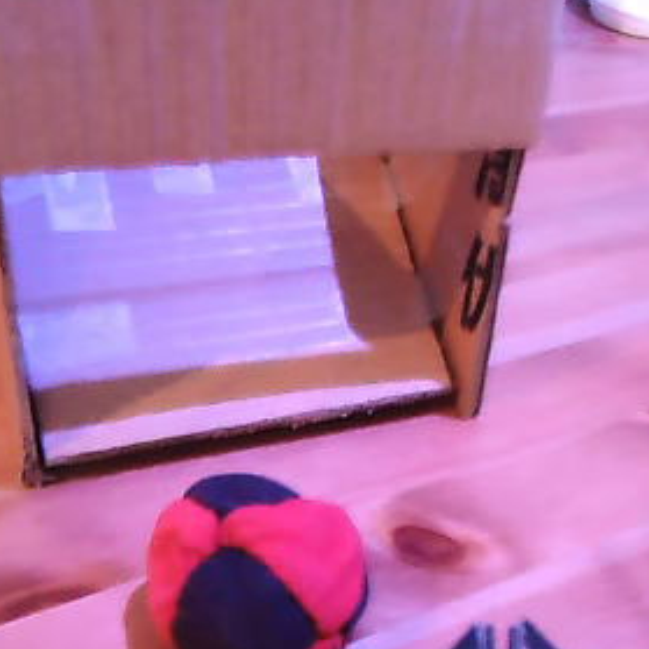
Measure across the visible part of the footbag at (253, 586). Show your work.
True size: about 5.2 cm
Opposite edges: (149, 552), (356, 621)
Size in pixels = sqrt((356 - 149)^2 + (621 - 552)^2) = 218 px
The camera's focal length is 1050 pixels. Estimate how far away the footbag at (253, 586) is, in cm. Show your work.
Distance from the camera = focal length * true size / size in pixels = 1050 * 5.2 / 218 = 25.0 cm
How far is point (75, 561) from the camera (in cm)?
28.5
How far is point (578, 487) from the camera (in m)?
0.331
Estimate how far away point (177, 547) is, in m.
0.245
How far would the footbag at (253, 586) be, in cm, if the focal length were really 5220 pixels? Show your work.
Distance from the camera = focal length * true size / size in pixels = 5220 * 5.2 / 218 = 124.5 cm
